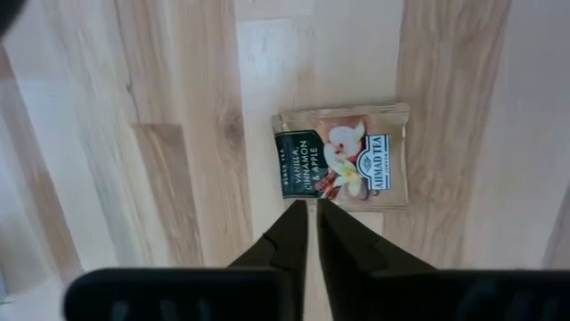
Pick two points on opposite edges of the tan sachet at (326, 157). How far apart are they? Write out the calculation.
Actual size ~ 7.4 cm
Endpoints: (279, 157), (404, 157)
Size in pixels = 404 - 279 = 125 px
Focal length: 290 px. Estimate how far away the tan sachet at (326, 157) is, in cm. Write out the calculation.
Distance = focal length * actual size / size in pixels = 290 * 7.4 / 125 = 17.2 cm
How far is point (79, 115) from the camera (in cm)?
20.7
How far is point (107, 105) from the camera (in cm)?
19.9
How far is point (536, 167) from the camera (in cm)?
15.2
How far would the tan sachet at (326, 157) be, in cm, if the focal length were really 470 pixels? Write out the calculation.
Distance = focal length * actual size / size in pixels = 470 * 7.4 / 125 = 27.8 cm
